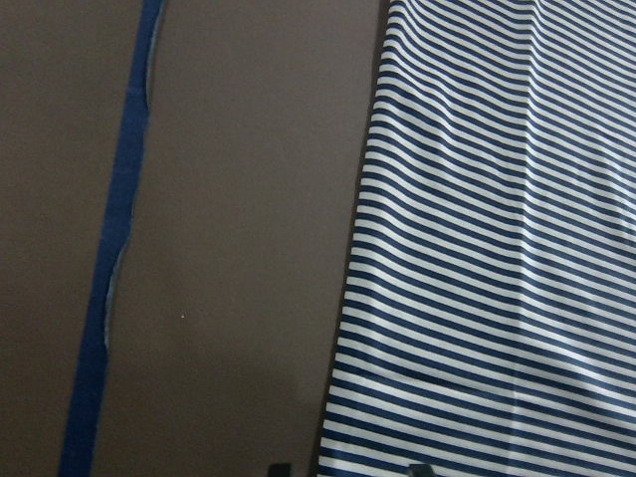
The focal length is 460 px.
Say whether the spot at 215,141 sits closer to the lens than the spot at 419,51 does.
Yep
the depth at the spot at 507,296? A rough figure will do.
220 mm
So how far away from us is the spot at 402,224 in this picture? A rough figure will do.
210 mm
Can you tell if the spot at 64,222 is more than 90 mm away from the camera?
Yep
